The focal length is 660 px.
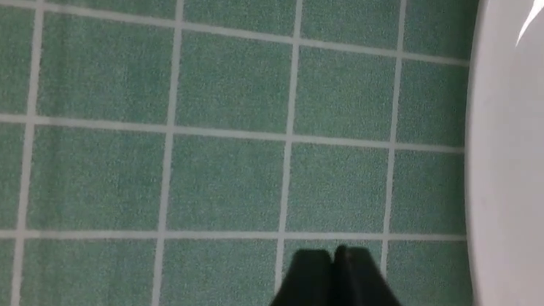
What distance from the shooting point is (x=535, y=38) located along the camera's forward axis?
29.4 cm

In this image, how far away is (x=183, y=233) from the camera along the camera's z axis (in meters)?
0.25

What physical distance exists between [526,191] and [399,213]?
0.06 m

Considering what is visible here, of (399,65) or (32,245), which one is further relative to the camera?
(399,65)

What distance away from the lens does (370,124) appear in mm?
275

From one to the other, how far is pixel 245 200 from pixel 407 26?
0.336ft

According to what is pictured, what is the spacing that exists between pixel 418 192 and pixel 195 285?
0.10 m

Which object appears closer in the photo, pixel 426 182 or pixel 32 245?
pixel 32 245

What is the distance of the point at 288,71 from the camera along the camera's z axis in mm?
262

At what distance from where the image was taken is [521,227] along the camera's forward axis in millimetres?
295

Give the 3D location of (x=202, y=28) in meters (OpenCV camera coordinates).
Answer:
(-0.026, -0.048, 0.249)

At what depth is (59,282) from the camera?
0.24 m

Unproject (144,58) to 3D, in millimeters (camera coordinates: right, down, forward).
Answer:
(-47, -35, 243)

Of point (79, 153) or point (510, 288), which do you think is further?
point (510, 288)

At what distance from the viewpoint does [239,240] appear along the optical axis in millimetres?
259

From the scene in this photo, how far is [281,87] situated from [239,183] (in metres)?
0.04

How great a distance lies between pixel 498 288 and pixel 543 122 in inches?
3.10

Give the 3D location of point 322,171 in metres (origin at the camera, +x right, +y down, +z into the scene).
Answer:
(0.021, 0.008, 0.269)

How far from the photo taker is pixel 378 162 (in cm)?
27.7

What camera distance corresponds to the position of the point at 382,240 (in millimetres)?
280

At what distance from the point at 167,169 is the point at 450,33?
13.7 centimetres
